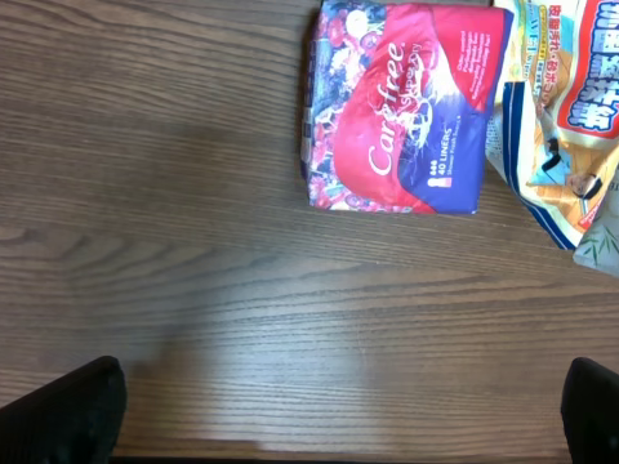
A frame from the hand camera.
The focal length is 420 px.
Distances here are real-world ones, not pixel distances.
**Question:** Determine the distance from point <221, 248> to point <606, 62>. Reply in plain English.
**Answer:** The actual distance between point <221, 248> and point <606, 62> is close to 29.3 centimetres.

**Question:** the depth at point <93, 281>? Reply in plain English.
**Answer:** The picture puts point <93, 281> at a depth of 33.3 centimetres.

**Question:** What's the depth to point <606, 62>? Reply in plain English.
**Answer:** The z-distance from the camera to point <606, 62> is 24.7 centimetres.

